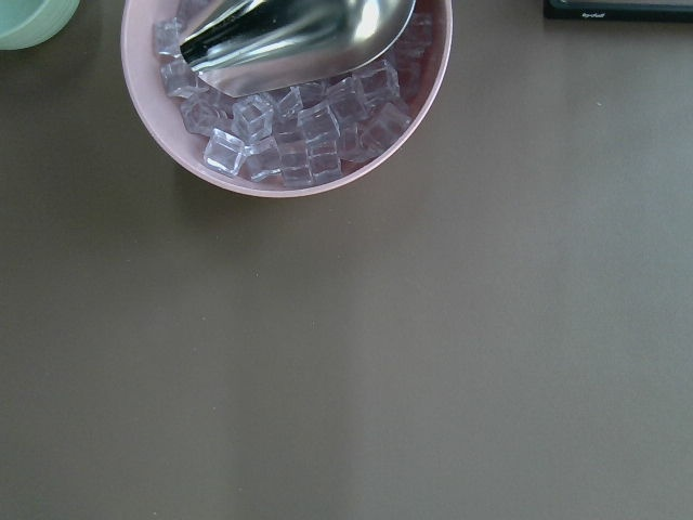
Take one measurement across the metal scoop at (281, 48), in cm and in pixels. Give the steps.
Physical size ≈ 13.8 cm
Edge pixels: (181, 48), (387, 48)
Size in pixels = 387 − 181 = 206 px
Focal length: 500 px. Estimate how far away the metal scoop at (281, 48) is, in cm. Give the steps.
Distance from the camera = focal length × physical size ÷ size in pixels = 500 × 13.8 ÷ 206 = 33.5 cm
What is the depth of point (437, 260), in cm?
38.7
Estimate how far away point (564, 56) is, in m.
0.387
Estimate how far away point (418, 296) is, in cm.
38.7
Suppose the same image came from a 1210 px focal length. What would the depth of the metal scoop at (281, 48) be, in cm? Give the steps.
Distance from the camera = focal length × physical size ÷ size in pixels = 1210 × 13.8 ÷ 206 = 81.1 cm
